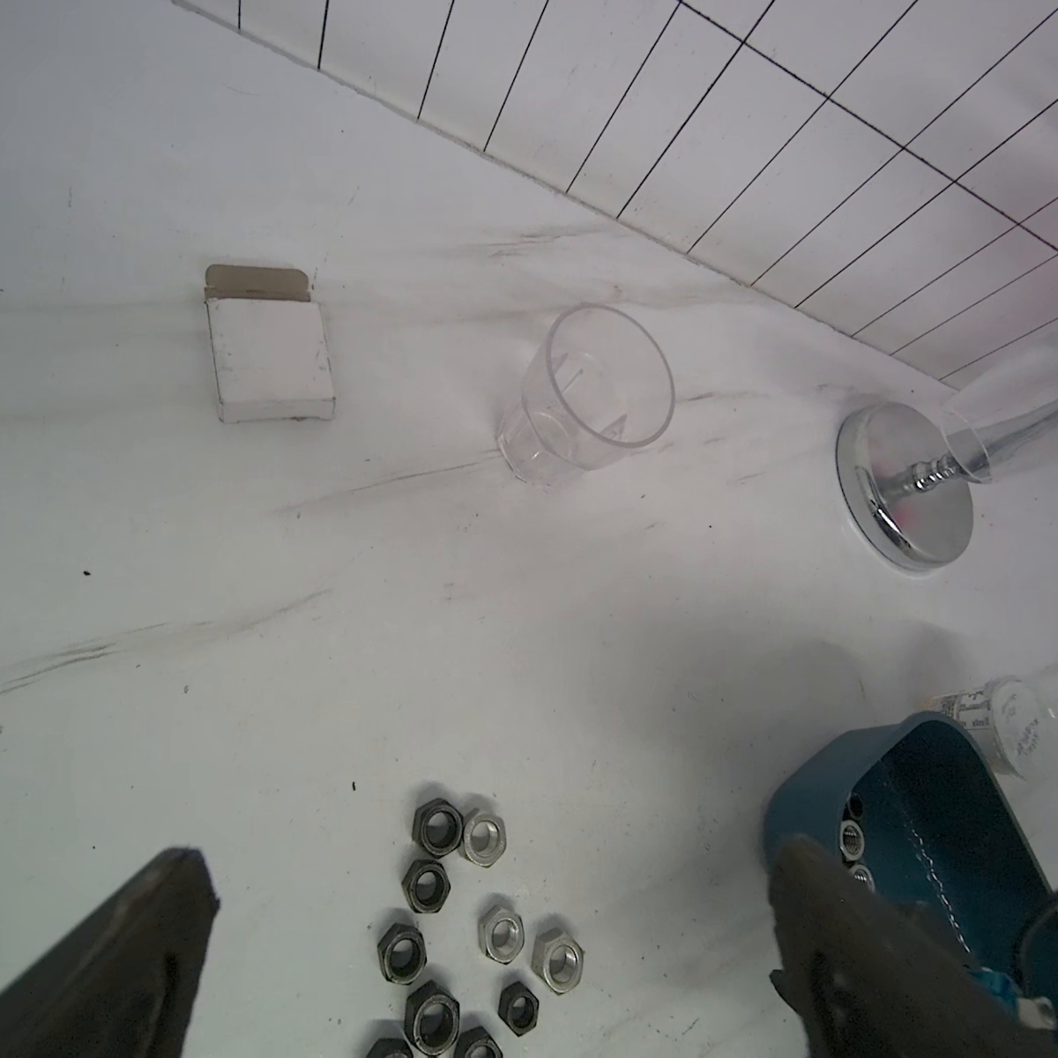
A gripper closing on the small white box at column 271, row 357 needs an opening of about 61 millimeters.
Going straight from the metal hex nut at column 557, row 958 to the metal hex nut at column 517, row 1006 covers 30 millimeters.
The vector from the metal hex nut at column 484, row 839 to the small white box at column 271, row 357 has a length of 273 millimeters.
